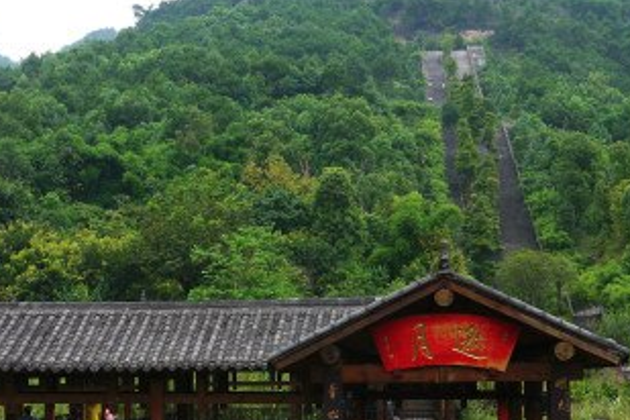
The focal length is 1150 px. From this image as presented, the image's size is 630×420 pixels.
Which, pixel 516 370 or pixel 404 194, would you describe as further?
pixel 404 194

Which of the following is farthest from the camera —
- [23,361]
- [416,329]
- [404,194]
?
[404,194]

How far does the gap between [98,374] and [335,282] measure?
103 feet

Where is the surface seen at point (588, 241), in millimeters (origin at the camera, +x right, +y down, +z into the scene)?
(14439, 1705, 61740)

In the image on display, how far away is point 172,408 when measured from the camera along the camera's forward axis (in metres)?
24.7

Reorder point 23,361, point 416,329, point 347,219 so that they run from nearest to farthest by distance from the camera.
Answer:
point 416,329
point 23,361
point 347,219

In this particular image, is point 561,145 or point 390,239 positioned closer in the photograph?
point 390,239

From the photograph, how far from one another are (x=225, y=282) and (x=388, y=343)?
1101 inches

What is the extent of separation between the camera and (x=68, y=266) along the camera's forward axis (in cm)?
4331

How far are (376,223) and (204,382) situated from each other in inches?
1456

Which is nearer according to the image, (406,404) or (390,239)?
(406,404)

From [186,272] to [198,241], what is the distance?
1.30 m

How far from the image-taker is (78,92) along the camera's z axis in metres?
78.0

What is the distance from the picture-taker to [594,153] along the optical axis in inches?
2539

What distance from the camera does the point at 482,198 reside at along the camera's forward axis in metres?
65.7

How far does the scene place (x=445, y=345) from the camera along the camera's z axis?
12630 millimetres

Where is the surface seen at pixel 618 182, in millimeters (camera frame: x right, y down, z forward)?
(15894, -1402, 61430)

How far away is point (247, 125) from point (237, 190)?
1339 cm

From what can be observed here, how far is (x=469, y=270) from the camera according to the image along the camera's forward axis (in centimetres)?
5351

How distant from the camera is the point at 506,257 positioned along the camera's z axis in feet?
180

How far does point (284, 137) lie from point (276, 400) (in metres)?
49.6

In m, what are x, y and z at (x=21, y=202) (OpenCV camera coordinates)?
(-12.91, -0.33, 50.12)

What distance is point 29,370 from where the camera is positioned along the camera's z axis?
49.8 ft
